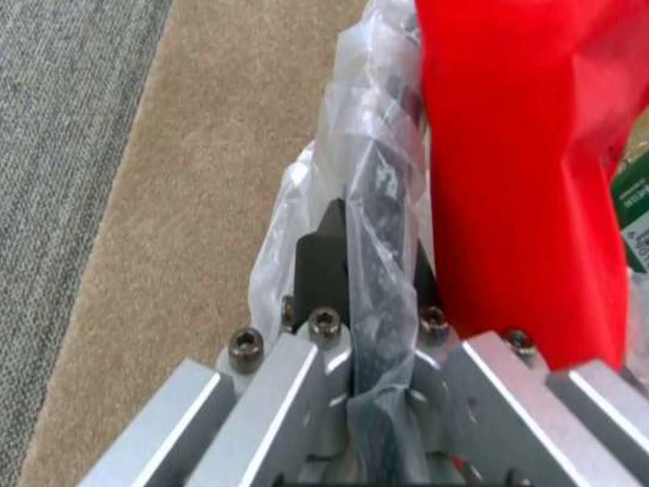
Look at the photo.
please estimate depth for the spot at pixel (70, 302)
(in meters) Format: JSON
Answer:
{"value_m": 0.331}
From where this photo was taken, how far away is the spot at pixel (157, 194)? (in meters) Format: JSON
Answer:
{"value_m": 0.370}
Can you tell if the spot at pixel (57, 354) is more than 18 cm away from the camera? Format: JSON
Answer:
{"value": true}
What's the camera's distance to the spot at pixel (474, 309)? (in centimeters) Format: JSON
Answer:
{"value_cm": 13.0}
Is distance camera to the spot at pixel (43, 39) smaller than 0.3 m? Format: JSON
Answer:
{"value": false}
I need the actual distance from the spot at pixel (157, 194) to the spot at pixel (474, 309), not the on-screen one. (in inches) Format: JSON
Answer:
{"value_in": 12.6}
